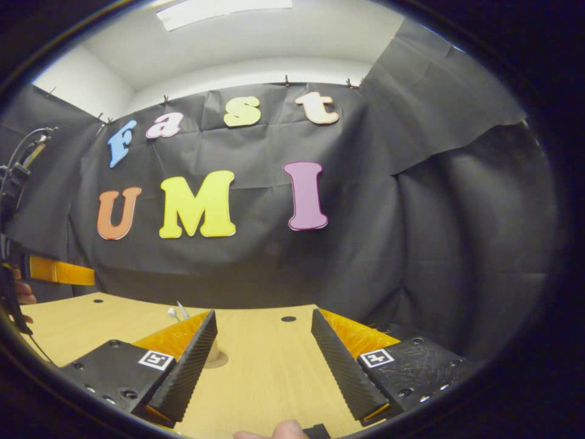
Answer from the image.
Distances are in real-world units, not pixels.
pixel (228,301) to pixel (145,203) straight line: 66.9 cm.
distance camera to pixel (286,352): 39.3 cm.
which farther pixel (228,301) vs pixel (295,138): Pixel (295,138).
